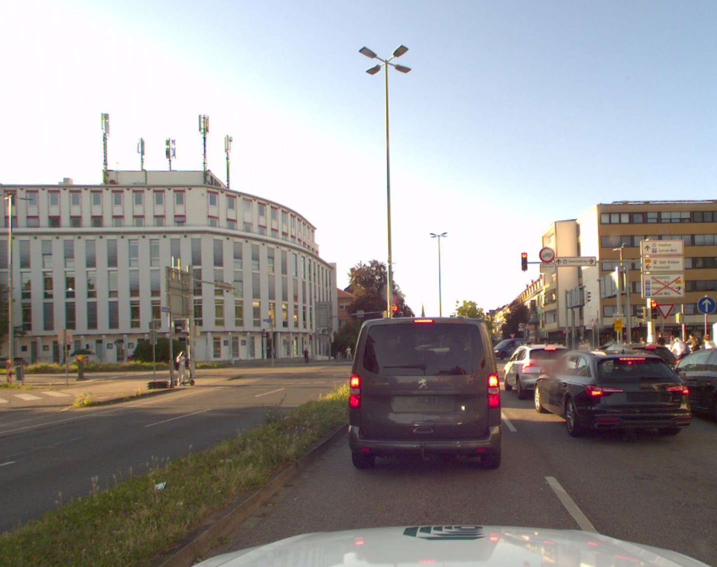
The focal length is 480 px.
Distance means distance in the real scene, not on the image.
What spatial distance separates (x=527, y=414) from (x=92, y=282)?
70205mm

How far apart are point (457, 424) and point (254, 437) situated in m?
3.30

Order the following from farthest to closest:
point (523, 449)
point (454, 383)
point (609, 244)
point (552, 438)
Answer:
point (609, 244) > point (552, 438) > point (523, 449) > point (454, 383)

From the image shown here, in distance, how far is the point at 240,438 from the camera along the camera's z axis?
24.2ft

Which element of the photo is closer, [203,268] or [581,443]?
[581,443]

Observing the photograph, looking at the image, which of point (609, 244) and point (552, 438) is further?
point (609, 244)

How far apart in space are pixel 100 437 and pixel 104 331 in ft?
188

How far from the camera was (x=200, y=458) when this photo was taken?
615cm

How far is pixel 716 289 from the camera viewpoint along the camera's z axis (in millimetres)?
53485

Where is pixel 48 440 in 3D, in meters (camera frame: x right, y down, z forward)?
(-5.70, 2.96, 9.90)

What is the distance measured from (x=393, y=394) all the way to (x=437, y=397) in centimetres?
51

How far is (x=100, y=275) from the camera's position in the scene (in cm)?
6279

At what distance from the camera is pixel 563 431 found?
7714mm

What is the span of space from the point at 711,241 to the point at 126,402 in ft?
209

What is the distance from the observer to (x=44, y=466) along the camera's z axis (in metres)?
7.27

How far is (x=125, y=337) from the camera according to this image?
61968 mm

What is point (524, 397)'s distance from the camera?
12792 mm

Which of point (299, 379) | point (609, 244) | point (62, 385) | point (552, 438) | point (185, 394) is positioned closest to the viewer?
point (552, 438)

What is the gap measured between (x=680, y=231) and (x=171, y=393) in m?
59.0

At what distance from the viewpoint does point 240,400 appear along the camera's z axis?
1583 cm

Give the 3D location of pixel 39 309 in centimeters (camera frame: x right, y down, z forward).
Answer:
(-3593, 348, 6278)

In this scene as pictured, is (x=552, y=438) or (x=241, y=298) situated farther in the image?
(x=241, y=298)

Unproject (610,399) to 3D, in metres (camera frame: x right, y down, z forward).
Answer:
(3.83, 1.71, 6.69)
